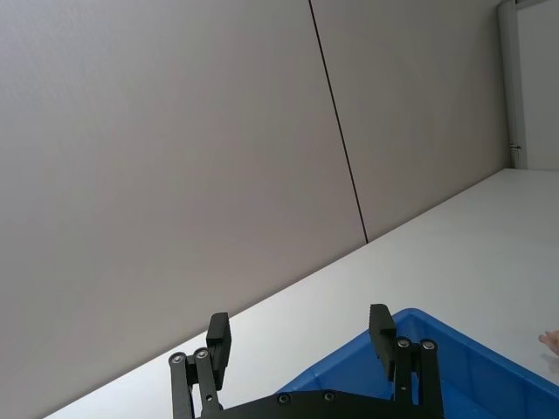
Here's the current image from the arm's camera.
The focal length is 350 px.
closer to camera (the point at (487, 144) vs the point at (393, 92))	the point at (393, 92)
the point at (138, 108) depth estimate	45.1 centimeters
depth to the point at (514, 106)	71.9 centimeters
the point at (138, 108) / the point at (541, 272) distance	57.4 centimeters
range to the point at (493, 392)	27.6 centimeters
